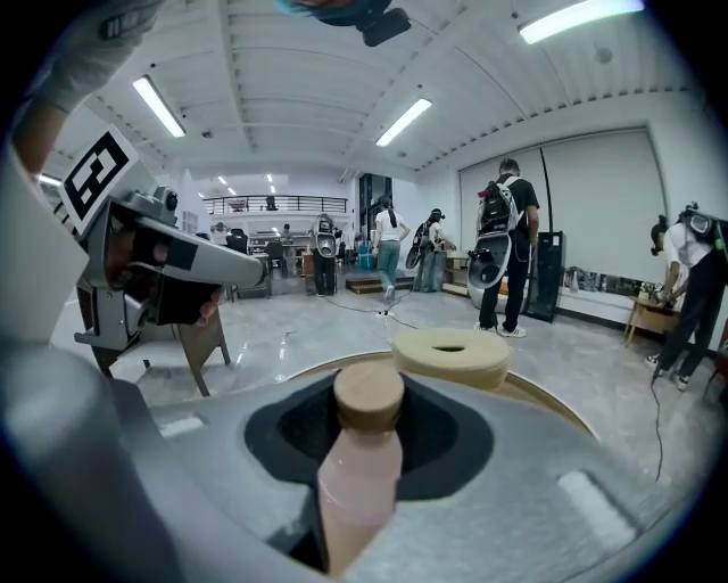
[request] Which sits closer to the camera, the surface at 425,280 or the surface at 429,297, in this frame?
[reply] The surface at 429,297.
[request] Estimate depth: the surface at 413,171. Roughly is fine. Don't use digits.
[reply] Four hundred twenty-six centimetres.
[request] Estimate depth: the surface at 486,346. Roughly is fine. Don't use digits.
[reply] Twenty-six centimetres.
